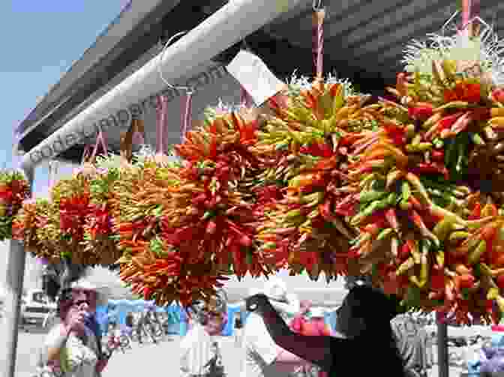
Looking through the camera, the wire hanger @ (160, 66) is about 8.9 ft away.
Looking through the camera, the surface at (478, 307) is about 5.2 ft away.
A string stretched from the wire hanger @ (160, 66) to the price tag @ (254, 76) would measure 2.1 ft.
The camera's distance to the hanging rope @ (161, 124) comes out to 9.2 ft.
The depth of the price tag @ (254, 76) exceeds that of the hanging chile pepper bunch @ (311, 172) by 1.3 ft.
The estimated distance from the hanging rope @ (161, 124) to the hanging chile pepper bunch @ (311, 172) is 3.7 ft.
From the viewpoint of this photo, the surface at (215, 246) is 6.7 ft away.
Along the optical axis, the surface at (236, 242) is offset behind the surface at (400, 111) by 1.1 ft.
